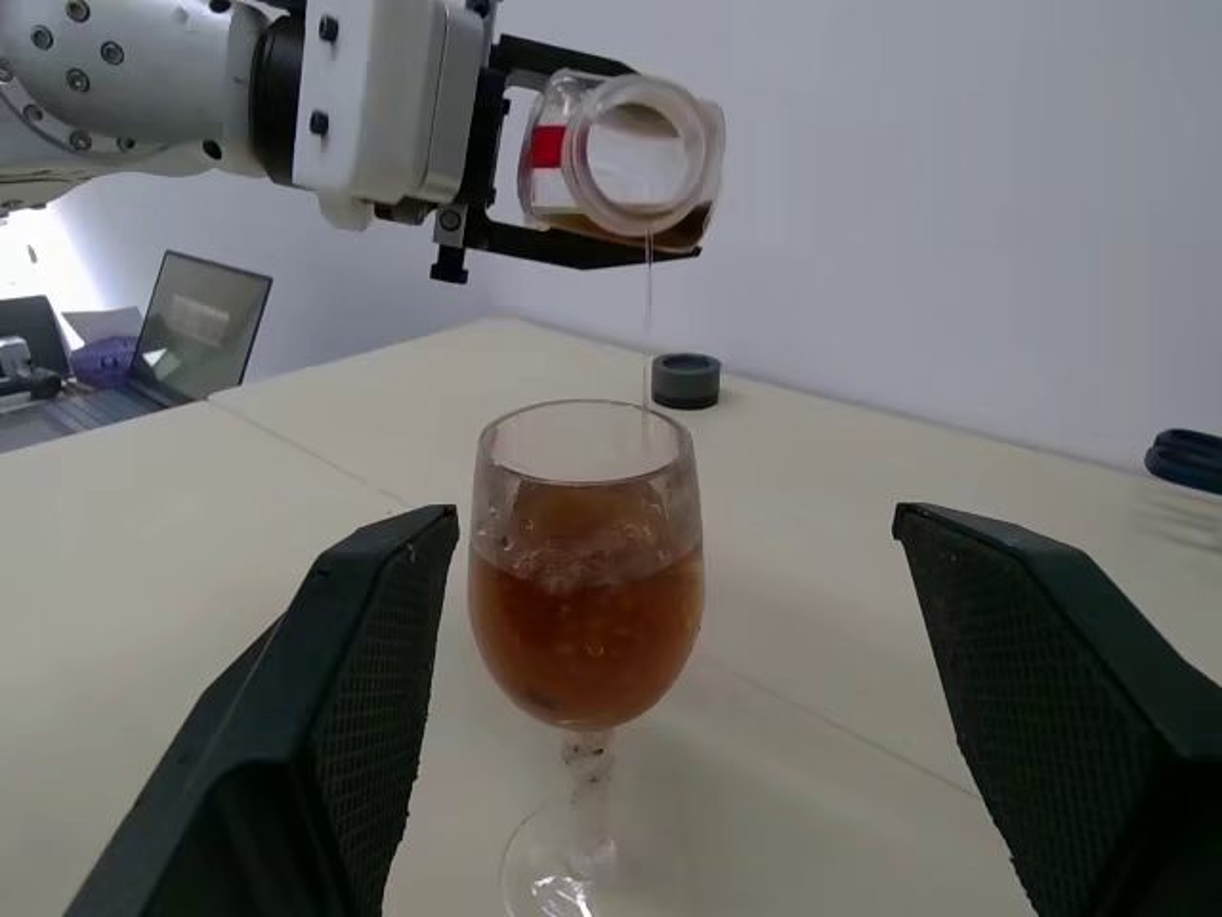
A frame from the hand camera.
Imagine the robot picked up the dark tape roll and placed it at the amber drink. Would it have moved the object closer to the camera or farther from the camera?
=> Closer.
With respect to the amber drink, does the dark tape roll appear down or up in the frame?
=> Up.
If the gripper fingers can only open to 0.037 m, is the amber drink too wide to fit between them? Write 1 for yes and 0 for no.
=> 1
